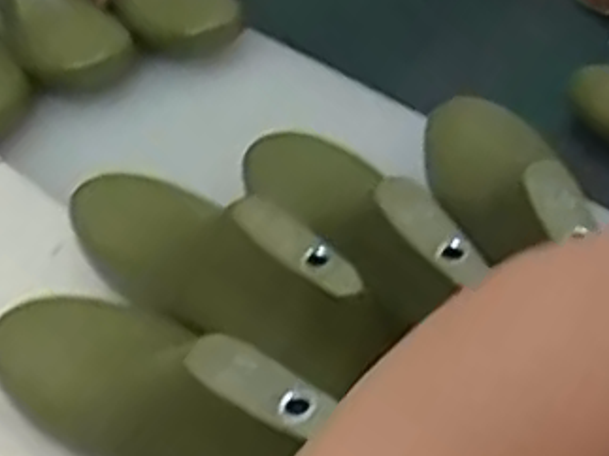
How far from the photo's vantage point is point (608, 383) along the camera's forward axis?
0.207 meters

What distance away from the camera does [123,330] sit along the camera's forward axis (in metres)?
0.577

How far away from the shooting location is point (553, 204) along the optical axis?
1.653 ft

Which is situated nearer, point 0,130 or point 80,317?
point 80,317

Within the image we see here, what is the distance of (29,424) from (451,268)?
23.2cm

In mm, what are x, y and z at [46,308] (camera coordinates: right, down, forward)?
(-133, 42, 594)

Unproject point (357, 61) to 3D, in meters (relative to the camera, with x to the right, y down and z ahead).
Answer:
(0.052, -0.163, 1.039)

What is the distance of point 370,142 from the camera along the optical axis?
78.4 cm

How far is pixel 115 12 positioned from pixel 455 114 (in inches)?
14.86

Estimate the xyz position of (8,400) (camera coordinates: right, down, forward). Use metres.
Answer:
(-0.149, 0.088, 0.582)

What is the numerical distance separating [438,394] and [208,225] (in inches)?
15.79

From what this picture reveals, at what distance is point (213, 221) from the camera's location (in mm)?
610

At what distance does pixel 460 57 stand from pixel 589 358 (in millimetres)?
802

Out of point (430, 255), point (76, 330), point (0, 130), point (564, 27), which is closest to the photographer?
point (430, 255)

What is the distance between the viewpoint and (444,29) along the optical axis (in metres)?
0.994

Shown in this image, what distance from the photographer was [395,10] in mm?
1034

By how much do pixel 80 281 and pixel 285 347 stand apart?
0.160m

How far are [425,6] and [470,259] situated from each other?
0.565 m

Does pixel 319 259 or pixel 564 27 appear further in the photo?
pixel 564 27

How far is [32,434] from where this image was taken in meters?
0.566

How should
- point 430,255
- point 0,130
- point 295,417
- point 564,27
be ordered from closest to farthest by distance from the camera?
point 295,417, point 430,255, point 0,130, point 564,27

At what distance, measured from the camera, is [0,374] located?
58.4 cm

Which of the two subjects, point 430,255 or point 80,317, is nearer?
point 430,255
